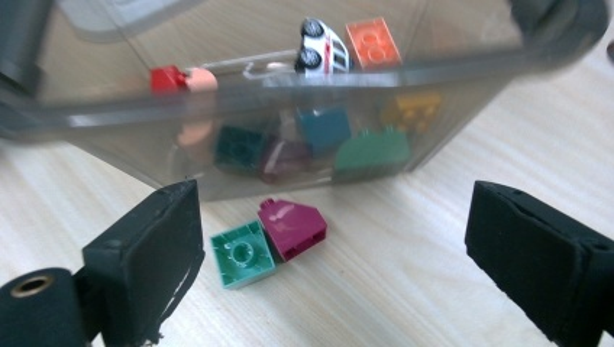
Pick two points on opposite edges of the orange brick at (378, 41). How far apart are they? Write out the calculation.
Physical size ≈ 3.1 cm
Endpoints: (355, 50), (392, 36)
Apparent size = sqrt((392 - 355)^2 + (50 - 36)^2) = 40 px
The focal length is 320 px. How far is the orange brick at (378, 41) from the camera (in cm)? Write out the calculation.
Depth = focal length * physical size / apparent size = 320 * 3.1 / 40 = 24.8 cm
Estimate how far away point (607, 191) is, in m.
0.218
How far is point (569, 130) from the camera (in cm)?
23.9
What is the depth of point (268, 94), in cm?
9.8
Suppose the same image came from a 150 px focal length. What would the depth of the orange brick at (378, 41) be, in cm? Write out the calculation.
Depth = focal length * physical size / apparent size = 150 * 3.1 / 40 = 11.6 cm
